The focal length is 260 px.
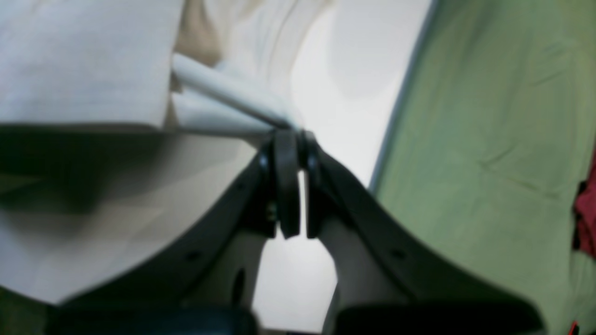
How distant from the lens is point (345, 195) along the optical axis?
7.9cm

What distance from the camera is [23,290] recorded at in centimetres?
16.8

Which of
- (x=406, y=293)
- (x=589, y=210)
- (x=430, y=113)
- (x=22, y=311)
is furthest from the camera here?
(x=589, y=210)

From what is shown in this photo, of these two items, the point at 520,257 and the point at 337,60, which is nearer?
the point at 337,60

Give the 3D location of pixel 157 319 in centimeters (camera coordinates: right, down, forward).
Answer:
(-2.1, 2.2, 3.7)

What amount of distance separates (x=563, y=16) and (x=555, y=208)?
0.257 metres

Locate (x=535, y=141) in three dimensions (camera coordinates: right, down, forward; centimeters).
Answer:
(30.7, -3.5, 32.7)

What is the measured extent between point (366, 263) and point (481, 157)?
308 mm

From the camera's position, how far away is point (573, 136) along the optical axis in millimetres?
355

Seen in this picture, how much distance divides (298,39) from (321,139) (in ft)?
0.283

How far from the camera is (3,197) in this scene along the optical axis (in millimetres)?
161

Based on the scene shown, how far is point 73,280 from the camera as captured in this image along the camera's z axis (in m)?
0.177

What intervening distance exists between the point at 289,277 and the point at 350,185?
0.581ft

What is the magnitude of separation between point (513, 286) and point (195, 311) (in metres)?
0.450

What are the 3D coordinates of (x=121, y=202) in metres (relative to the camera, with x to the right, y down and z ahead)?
(-0.128, 0.025, 0.183)

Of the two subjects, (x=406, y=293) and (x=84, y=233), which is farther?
(x=84, y=233)

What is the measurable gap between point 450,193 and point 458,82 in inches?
4.82

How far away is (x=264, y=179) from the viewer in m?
0.094

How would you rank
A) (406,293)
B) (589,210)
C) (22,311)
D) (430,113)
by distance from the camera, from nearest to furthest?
(406,293)
(22,311)
(430,113)
(589,210)

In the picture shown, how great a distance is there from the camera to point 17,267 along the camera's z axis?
0.545 ft

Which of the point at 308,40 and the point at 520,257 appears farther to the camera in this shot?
the point at 520,257

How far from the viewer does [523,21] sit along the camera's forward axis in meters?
0.299

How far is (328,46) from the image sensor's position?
224 mm
